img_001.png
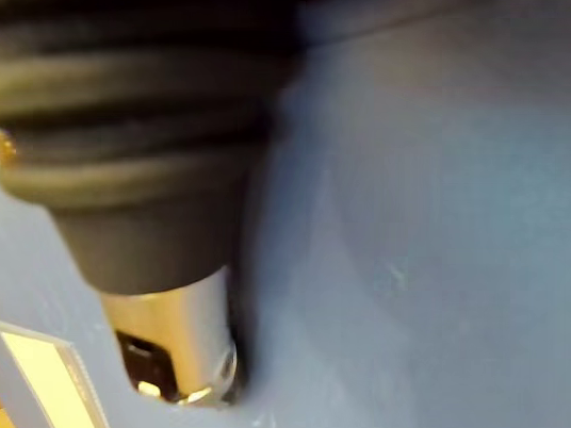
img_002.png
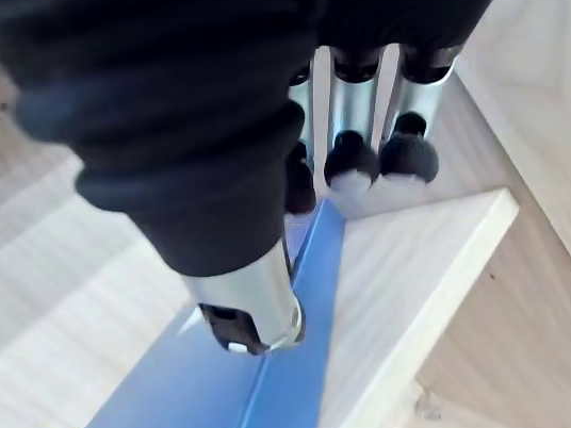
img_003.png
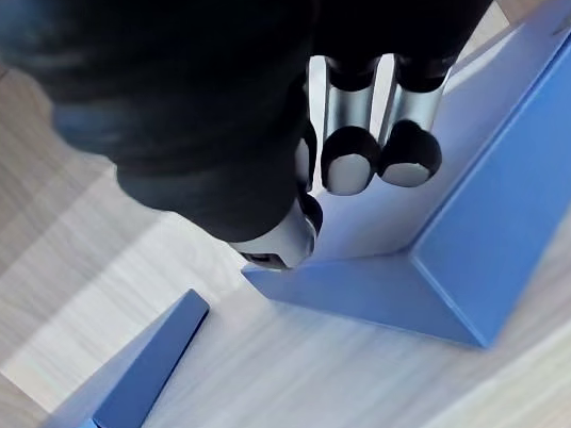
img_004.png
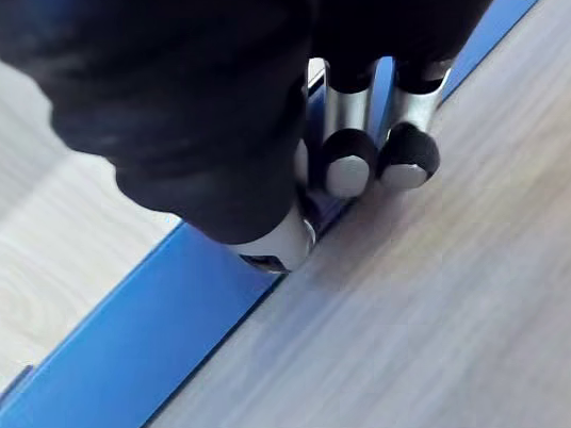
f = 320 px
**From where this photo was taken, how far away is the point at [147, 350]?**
Estimated at 0.128 m.

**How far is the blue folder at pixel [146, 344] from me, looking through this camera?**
About 0.127 m from the camera.

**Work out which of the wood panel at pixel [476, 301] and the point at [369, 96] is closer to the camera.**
The wood panel at pixel [476, 301] is closer.

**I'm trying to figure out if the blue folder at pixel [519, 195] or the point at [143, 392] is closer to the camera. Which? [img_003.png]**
That would be the blue folder at pixel [519, 195].

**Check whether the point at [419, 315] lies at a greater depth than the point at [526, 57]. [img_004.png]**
Nope

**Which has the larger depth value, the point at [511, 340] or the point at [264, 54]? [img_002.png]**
The point at [511, 340] sits farther back.

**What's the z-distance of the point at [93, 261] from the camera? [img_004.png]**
0.295 m from the camera.

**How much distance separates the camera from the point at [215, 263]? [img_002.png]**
The camera is 0.070 m from the point at [215, 263].

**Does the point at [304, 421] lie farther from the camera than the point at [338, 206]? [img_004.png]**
Nope

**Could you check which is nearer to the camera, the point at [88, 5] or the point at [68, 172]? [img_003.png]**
Pretty sure it's the point at [88, 5].

